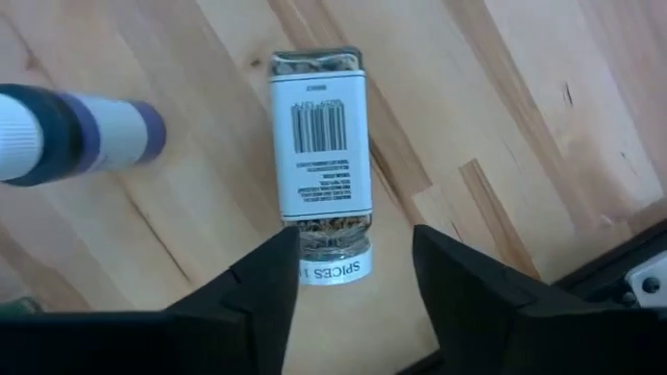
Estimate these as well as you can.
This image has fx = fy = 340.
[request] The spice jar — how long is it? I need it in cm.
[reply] 10.4 cm.
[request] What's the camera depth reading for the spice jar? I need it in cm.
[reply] 15.0 cm.
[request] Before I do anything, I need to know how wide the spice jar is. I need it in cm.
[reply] 4.2 cm.
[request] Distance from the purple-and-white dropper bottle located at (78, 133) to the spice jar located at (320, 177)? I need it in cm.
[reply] 9.2 cm.
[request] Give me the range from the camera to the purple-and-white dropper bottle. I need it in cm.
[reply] 12.1 cm.
